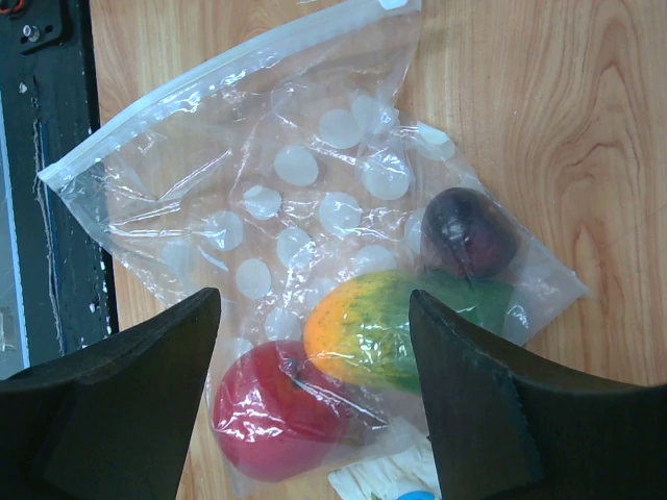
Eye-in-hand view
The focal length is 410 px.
Query: To wedge a folded napkin into the gap between the red fruit seen at x=281, y=414 and the dark purple fruit seen at x=469, y=236, which side of the dark purple fruit seen at x=469, y=236 should it go against, from the camera's view: right or left?
Result: left
Query: If the photo were rotated 90 degrees clockwise, would the red fruit seen at x=281, y=414 appear above or below the dark purple fruit seen at x=469, y=236?
Result: above
Query: If you swept your eyes up from the bottom edge of the picture, which of the red fruit seen at x=281, y=414 or the dark purple fruit seen at x=469, y=236 would you come to first?
Result: the red fruit
